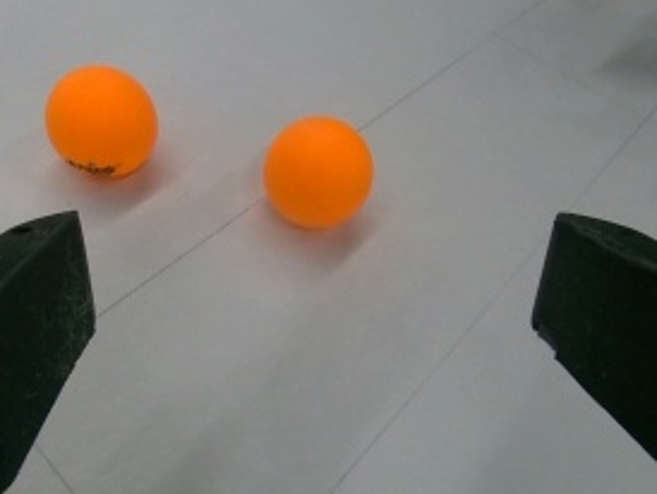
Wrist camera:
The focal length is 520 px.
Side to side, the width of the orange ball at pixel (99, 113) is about 38 mm.
